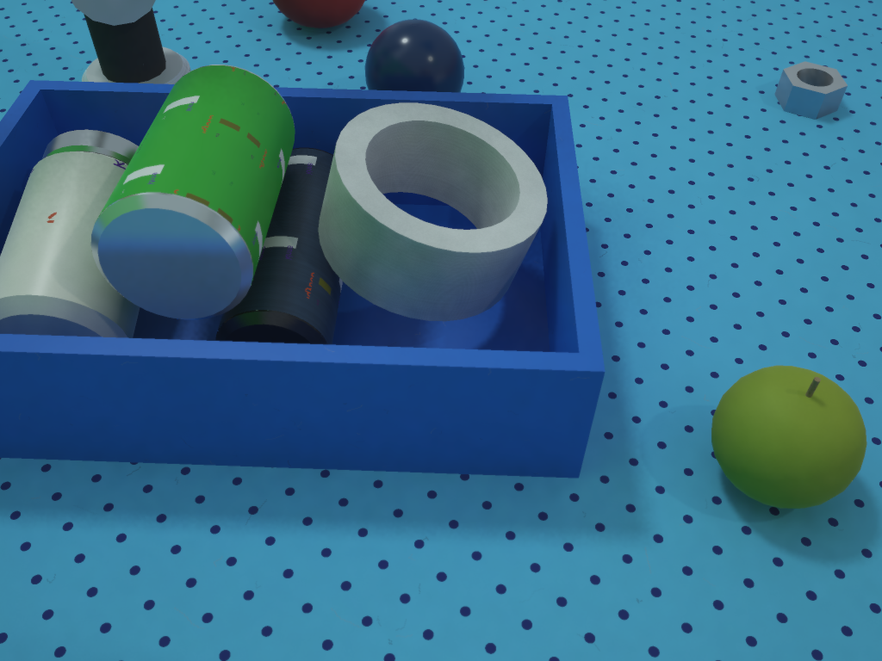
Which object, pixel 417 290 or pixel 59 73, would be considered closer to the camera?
pixel 417 290

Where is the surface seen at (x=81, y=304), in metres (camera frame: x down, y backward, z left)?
(-0.012, -0.358, 0.158)

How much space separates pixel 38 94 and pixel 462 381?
30.1 centimetres

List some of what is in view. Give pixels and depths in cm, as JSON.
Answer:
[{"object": "ball", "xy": [414, 59], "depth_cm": 51.4}]

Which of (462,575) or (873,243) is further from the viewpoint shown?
(873,243)

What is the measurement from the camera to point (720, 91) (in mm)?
599

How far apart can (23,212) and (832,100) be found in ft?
1.69

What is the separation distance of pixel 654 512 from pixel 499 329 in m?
0.12

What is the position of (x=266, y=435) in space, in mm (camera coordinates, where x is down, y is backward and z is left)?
(46, -354, 76)

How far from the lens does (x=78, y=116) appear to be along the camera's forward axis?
46.2 cm

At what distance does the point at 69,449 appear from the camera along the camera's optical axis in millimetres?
367

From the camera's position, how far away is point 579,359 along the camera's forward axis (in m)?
0.32

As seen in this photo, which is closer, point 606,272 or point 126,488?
point 126,488

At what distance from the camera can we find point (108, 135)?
412 millimetres

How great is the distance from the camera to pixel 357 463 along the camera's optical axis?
368 millimetres

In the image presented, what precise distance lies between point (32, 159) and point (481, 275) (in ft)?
0.85

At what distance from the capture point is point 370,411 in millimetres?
339

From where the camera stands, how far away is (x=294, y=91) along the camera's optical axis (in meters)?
0.45
